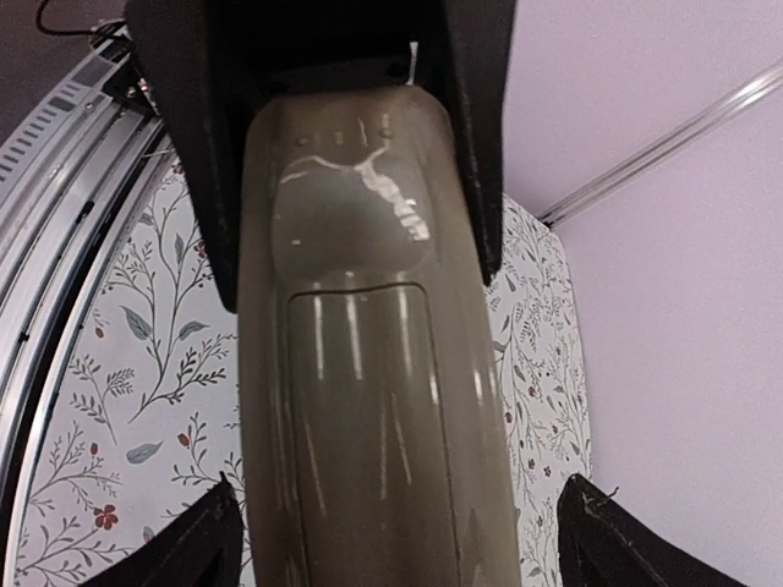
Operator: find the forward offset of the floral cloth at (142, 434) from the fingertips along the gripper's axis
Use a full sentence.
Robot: Along the tool axis, the floral cloth at (142, 434) sits beyond the tool tip by 12.4 cm.
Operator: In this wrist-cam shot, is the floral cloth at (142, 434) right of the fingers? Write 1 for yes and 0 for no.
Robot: 0
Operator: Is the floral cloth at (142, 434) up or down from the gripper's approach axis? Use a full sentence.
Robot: In the tool frame, pointing straight at the floral cloth at (142, 434) requires the gripper to move down.
